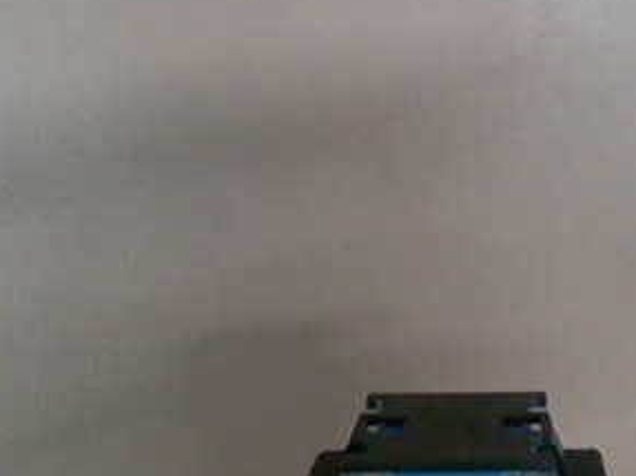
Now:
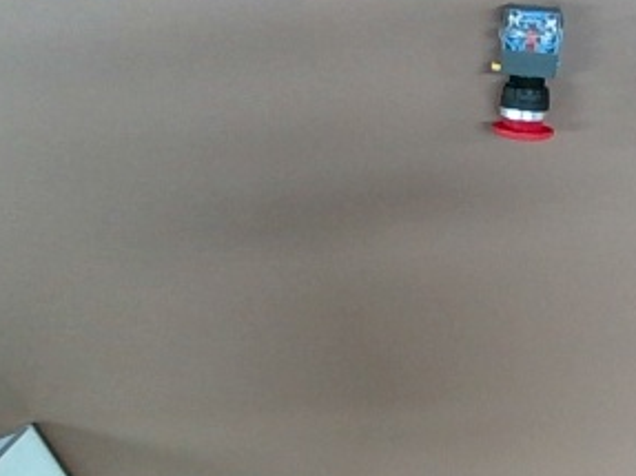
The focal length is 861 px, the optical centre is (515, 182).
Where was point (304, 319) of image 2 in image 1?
out of view
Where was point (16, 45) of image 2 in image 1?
out of view
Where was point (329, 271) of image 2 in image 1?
out of view
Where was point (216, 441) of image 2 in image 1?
out of view
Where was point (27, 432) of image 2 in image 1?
out of view
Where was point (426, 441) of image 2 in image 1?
out of view
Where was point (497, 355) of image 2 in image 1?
out of view
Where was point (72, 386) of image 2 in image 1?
out of view
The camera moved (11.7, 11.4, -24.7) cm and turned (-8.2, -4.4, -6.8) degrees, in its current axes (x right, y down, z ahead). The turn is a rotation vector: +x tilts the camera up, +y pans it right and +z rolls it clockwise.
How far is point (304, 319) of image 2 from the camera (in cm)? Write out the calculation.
In image 1: out of view, so can't triangulate
Depth ~ 58.4 cm
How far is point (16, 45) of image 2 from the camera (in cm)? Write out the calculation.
In image 1: out of view, so can't triangulate
Depth ~ 53.3 cm
